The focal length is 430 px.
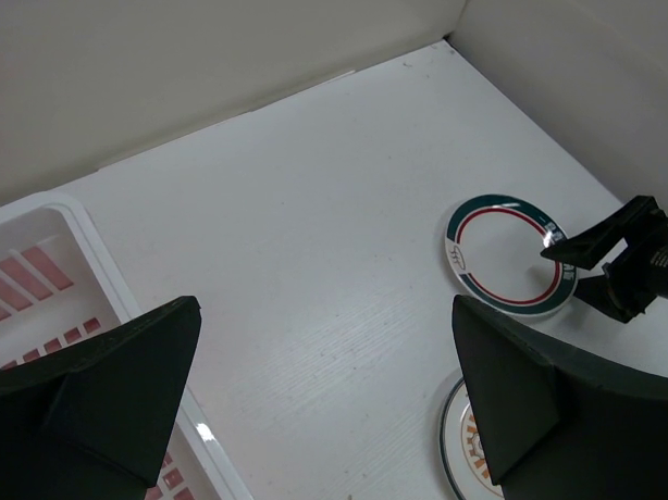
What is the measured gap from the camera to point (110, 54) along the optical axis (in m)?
0.46

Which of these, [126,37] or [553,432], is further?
[126,37]

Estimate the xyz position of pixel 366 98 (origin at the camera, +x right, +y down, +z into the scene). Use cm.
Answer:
(5.1, -23.8, 67.2)

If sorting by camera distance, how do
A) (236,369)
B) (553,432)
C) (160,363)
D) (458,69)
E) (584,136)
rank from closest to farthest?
(553,432) → (160,363) → (236,369) → (584,136) → (458,69)

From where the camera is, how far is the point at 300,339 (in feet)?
1.55

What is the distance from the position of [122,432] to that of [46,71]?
0.47 meters

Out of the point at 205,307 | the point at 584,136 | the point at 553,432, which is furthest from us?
the point at 584,136

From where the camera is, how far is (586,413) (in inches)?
2.68

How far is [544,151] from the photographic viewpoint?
66.3 cm

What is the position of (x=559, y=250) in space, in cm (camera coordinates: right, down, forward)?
(26.8, 0.1, 49.8)

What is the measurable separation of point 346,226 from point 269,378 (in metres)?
0.21

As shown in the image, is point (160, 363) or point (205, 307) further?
point (205, 307)

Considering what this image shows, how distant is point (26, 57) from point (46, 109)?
6.1 centimetres

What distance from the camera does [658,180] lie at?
2.038ft

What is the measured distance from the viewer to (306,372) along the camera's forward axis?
45.6cm

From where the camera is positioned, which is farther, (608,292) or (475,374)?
(608,292)

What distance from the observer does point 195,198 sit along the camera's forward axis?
1.794 feet

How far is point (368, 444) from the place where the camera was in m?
0.43

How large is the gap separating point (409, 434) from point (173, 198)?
397mm

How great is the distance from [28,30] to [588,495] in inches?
20.47

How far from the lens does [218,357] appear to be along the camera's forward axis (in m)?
0.45

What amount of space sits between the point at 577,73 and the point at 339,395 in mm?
602

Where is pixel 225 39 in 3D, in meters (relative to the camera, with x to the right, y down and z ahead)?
(-0.132, -0.257, 0.523)
